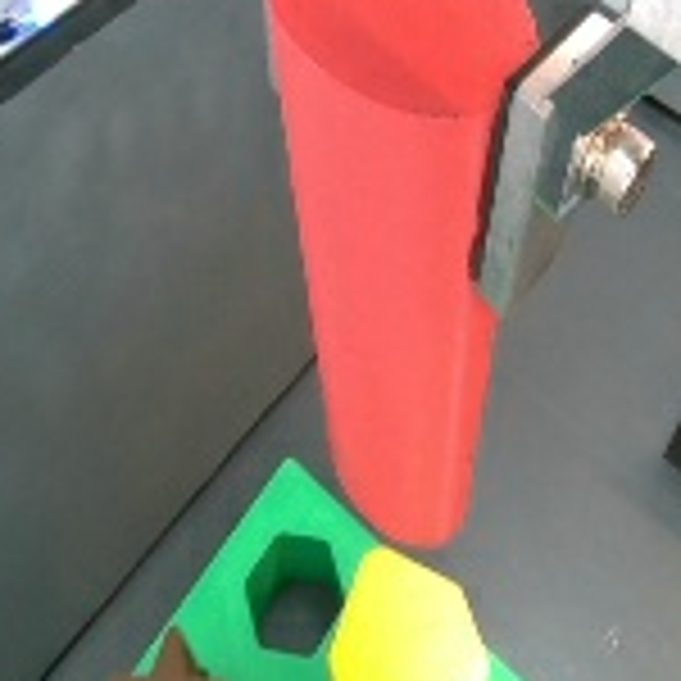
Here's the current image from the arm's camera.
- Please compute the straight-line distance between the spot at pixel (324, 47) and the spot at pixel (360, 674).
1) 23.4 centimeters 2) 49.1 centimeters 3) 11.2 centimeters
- 1)
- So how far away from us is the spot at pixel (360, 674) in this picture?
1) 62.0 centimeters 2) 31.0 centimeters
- 2)
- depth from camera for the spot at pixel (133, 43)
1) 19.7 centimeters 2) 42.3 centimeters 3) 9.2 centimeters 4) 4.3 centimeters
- 2)
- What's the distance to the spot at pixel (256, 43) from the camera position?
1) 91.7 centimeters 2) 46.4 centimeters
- 2)
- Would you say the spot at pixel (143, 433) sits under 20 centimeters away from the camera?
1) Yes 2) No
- 2)
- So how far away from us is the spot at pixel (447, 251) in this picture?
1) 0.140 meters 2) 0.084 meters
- 1)
